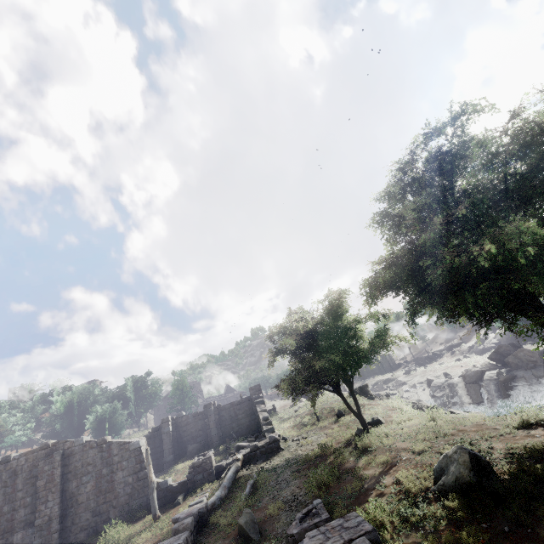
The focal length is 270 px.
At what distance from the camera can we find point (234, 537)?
10.9 metres

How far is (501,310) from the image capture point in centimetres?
872

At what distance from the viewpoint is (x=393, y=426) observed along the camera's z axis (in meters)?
17.1

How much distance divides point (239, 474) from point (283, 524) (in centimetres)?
744

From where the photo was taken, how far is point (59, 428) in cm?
4784

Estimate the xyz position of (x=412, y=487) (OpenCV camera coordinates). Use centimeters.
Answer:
(486, 744, 939)

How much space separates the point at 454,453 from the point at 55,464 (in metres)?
22.9

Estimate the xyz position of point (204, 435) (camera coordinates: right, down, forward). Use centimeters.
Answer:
(-677, 1640, 2727)

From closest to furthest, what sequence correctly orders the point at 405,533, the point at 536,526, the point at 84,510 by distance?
the point at 536,526, the point at 405,533, the point at 84,510

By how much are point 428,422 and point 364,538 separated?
14084 mm

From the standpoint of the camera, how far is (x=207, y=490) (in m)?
16.6

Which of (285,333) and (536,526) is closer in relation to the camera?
(536,526)

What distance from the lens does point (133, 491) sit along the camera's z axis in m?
17.6

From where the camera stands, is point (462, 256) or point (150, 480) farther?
point (150, 480)

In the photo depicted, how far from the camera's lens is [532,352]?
36531 mm

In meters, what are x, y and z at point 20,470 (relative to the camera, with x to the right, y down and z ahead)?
(-16.42, 12.97, 17.78)

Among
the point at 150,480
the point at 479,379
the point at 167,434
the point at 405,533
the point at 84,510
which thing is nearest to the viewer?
the point at 405,533

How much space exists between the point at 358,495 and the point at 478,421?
318 inches

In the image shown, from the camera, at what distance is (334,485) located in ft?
39.3

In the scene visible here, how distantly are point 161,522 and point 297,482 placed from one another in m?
7.57

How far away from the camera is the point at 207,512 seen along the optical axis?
44.3 feet

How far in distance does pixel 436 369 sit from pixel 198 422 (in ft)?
185
